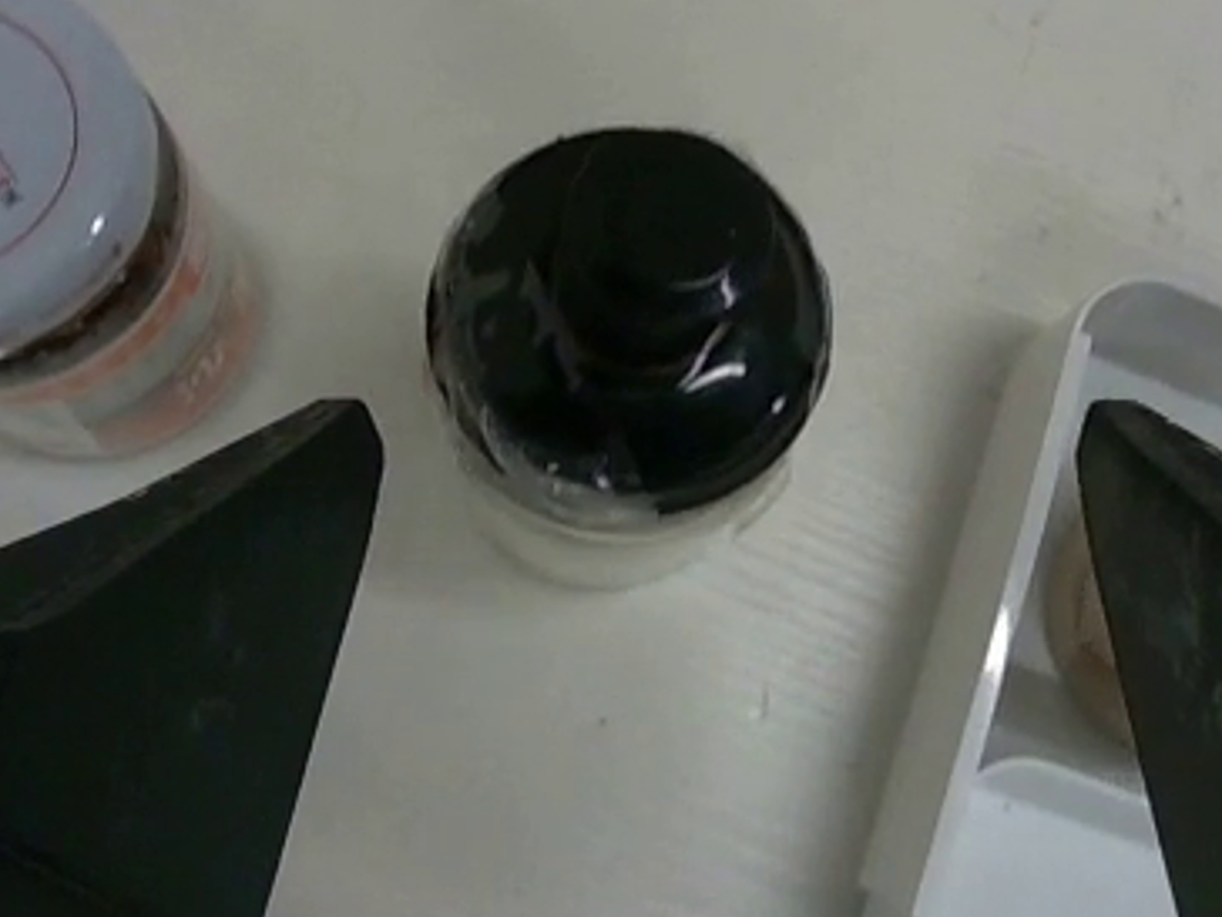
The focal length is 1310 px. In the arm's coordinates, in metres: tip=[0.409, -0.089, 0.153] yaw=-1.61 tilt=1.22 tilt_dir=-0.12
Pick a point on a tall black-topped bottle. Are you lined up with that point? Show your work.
Tall black-topped bottle: at (629, 320)
Spot straight below the gripper: (683, 483)
Error right in the image ~ -0.011 m
Error up in the image ~ 0.015 m
Image right, in the arm's axes = (cos(yaw), sin(yaw)) = (cos(-1.61), sin(-1.61)) = (-0.039, -0.999)
Image up, in the arm's axes = (-sin(yaw), cos(yaw)) = (0.999, -0.039)
Move = error right * image right + error up * image up = -0.011 * (-0.039, -0.999) + 0.015 * (0.999, -0.039) = (0.015, 0.010) m
New position = tip + move = (0.409, -0.089) + (0.015, 0.010) = (0.424, -0.079) m
Distance to move = sqrt(0.015**2 + 0.010**2) = 0.018 m
Lined up (within 0.02 m)? 0.018 < 0.02, so yes
